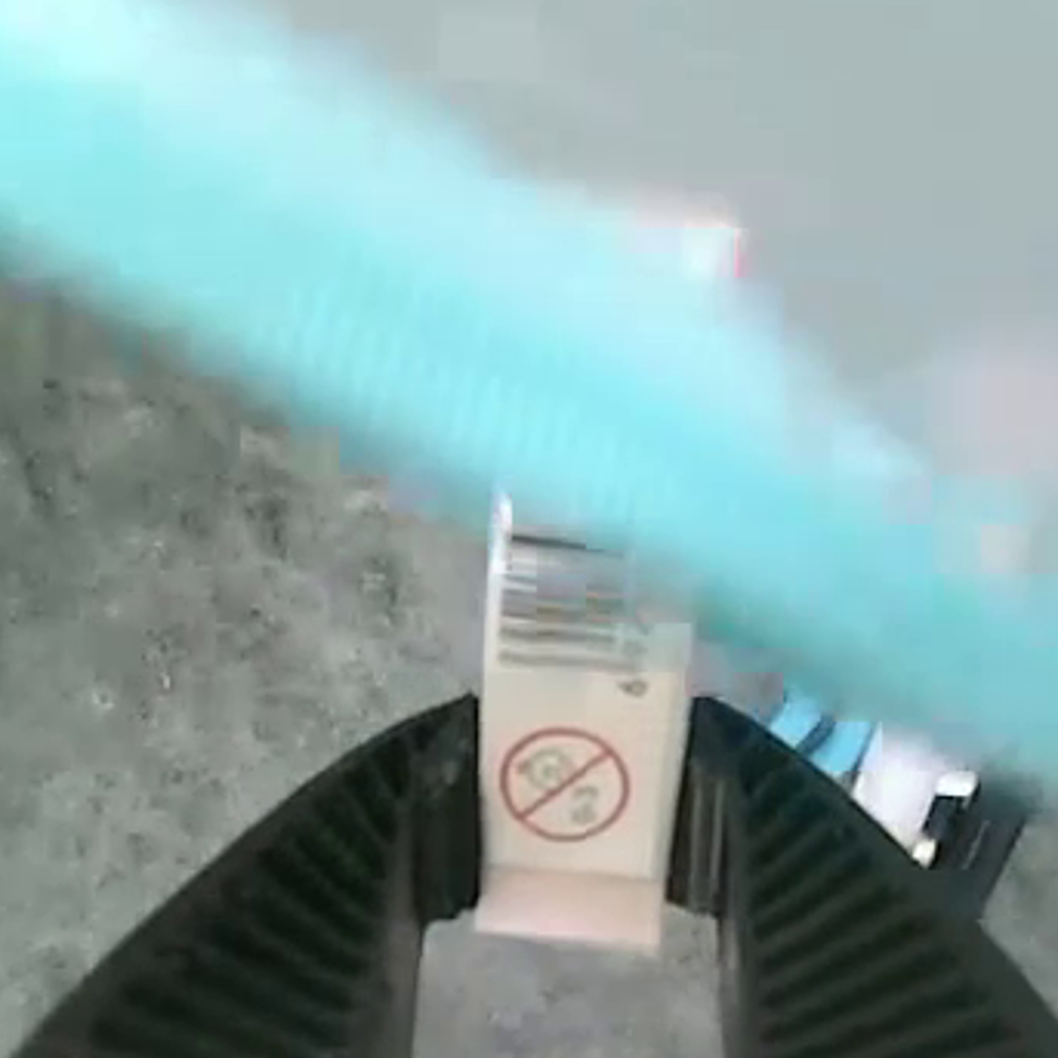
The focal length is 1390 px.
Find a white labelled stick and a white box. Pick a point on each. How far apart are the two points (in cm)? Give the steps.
White labelled stick: pixel (572, 785), depth ≈ 11.9 cm
White box: pixel (572, 865), depth ≈ 12.1 cm
Difference across the image ≈ 0.8 cm
Depth difference = 12.1 − 11.9 = 0.2 cm
Distance = √(difference across the image² + depth difference²) = √(0.8² + 0.2²) = 0.8 cm
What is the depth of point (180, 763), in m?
0.218
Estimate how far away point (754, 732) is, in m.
0.126
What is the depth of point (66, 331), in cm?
19.0
